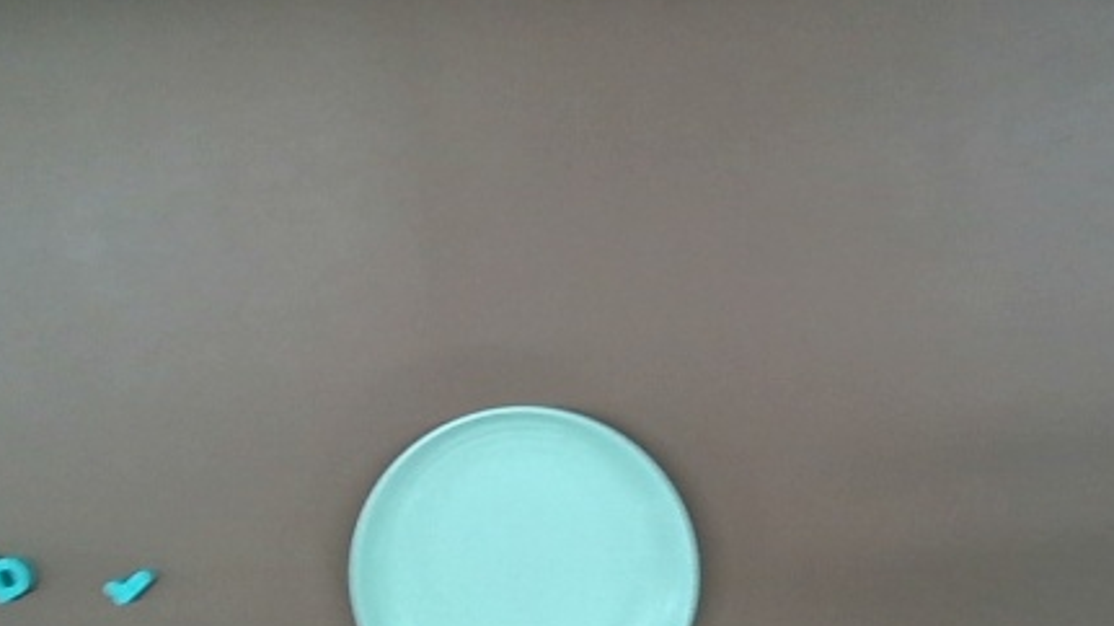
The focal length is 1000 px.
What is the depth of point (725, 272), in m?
0.581
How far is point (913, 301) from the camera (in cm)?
58.2
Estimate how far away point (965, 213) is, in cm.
57.7
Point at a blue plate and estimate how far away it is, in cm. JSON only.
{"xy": [523, 560], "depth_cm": 59.6}
